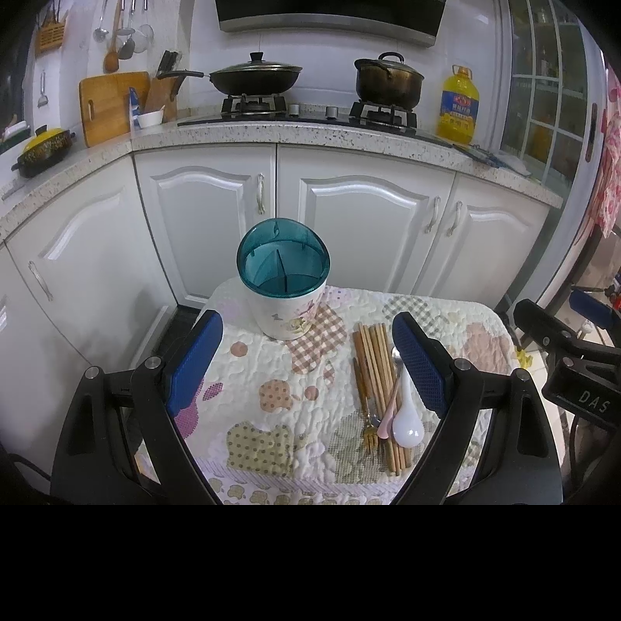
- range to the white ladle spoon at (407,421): 22.6 centimetres.
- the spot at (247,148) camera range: 51.3 centimetres.
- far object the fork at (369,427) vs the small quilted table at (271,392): The small quilted table.
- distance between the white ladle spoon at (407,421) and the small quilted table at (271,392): 18.1 centimetres.
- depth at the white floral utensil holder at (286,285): 32.3 centimetres.
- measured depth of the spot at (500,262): 62.8 centimetres.
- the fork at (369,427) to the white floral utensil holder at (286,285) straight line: 22.3 centimetres.
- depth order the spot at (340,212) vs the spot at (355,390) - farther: The spot at (340,212).
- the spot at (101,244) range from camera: 47.2 centimetres.
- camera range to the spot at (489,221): 54.8 centimetres.
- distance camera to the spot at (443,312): 39.4 centimetres.
